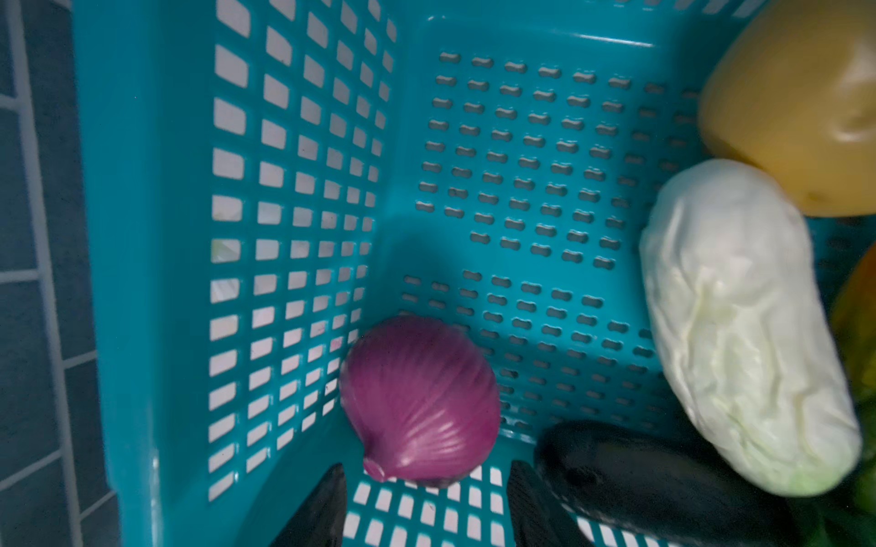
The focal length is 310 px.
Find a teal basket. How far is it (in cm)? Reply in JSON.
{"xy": [348, 162], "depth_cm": 12.3}
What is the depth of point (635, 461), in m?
0.13
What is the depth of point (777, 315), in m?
0.10
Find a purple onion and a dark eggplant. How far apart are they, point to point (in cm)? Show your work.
Purple onion: pixel (418, 379), depth ≈ 11.6 cm
Dark eggplant: pixel (661, 488), depth ≈ 13.1 cm
Offset in the image plane ≈ 11.4 cm
Depth offset = 13.1 - 11.6 = 1.5 cm
Straight-line distance = √(offset in the image plane² + depth offset²) = √(11.4² + 1.5²) = 11.5 cm
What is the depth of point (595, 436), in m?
0.14
